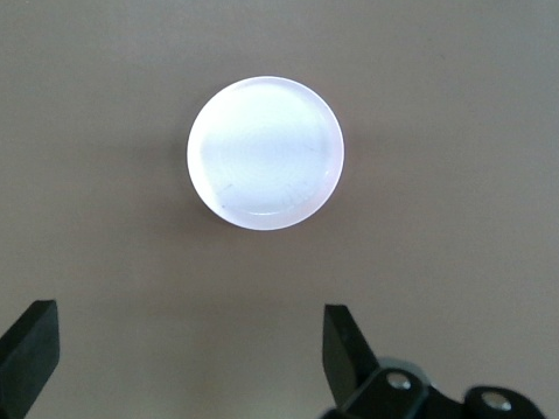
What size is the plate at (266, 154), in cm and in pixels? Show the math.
Actual size: about 18.4 cm
Edge pixels: (210, 208), (320, 98)
Apparent size = sqrt((320 - 210)^2 + (208 - 98)^2) = 156 px
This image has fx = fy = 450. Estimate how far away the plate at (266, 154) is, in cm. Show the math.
Distance from the camera = focal length * actual size / apparent size = 450 * 18.4 / 156 = 53.1 cm
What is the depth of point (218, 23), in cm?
52.4
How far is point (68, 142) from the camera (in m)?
0.548
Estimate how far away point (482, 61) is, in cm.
53.3
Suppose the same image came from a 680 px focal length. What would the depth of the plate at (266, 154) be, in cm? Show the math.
Distance from the camera = focal length * actual size / apparent size = 680 * 18.4 / 156 = 80.2 cm
